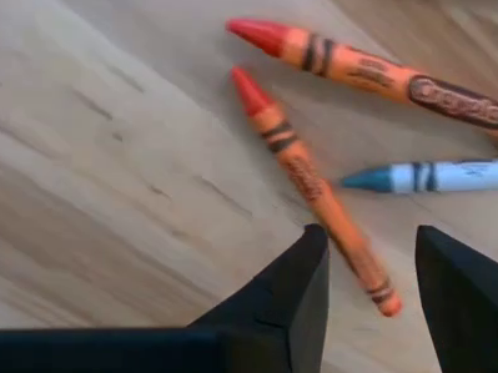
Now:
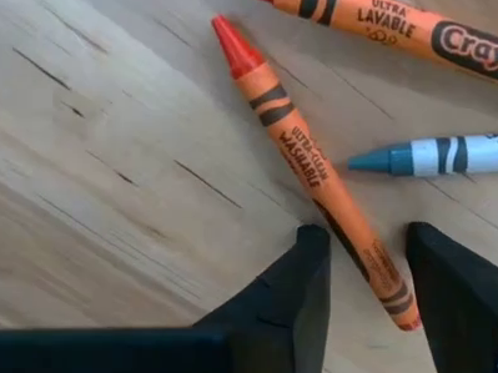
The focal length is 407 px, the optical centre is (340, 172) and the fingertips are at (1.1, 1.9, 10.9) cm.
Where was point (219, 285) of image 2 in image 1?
[231, 276]
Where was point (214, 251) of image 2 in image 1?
[227, 250]
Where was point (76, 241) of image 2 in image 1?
[114, 241]
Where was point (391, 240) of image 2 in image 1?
[376, 242]
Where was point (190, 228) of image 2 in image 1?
[209, 230]
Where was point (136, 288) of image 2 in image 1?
[161, 277]
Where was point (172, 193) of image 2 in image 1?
[196, 203]
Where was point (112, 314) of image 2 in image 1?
[140, 298]
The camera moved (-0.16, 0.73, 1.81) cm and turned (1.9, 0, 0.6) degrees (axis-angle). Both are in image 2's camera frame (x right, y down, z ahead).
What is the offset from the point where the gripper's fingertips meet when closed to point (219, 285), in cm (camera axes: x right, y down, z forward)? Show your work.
Same point in image 1: (231, 276)
Lens distortion: small
Corrected for the turn = (231, 276) rotated by (-1.9, 0, -0.6) degrees = (231, 292)
Parallax in x = 231 − 219 = 12 px
Pixels from centre = 231 − 340 = -109 px
Depth = (focal length × move right − pixels from centre × move ahead) / parallax = (407 × (-0.16) − (-109) × 1.81) / 12 = (-65.12 − (-197.29)) / 12 = 132.17 / 12 = 11.0 cm
Right of the camera = (x − centre x) × depth / focal length = (219 − 340) × 11.0 / 407 = -3.3 cm
Down from the camera = (y − centre y) × depth / focal length = (285 − 172) × 11.0 / 407 = 3.1 cm
Offset = (right, down, depth) − fingertips = (-3.3, 3.1, 11.0) − (1.1, 1.9, 10.9) = (-4.4, 1.2, 0.1) cm
Would closing now pinch that exact spot? maybe
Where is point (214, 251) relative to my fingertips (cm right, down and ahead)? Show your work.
Same point in image 1: (227, 250)
Lens distortion: small
Corrected for the turn = (227, 250) rotated by (-1.9, 0, -0.6) degrees = (227, 265)
Parallax in y = 265 − 251 = 14 px
Pixels from centre = 265 − 172 = 93 px
Depth = (focal length × move down − pixels from centre × move ahead) / parallax = (407 × 0.73 − 93 × 1.81) / 14 = (297.11 − 168.33) / 14 = 128.78 / 14 = 9.2 cm
Right of the camera = (x − centre x) × depth / focal length = (214 − 340) × 9.2 / 407 = -2.8 cm
Down from the camera = (y − centre y) × depth / focal length = (251 − 172) × 9.2 / 407 = 1.8 cm
Offset = (right, down, depth) − fingertips = (-2.8, 1.8, 9.2) − (1.1, 1.9, 10.9) = (-3.9, -0.1, -1.7) cm
Would closing now pinch that exact spot? maybe
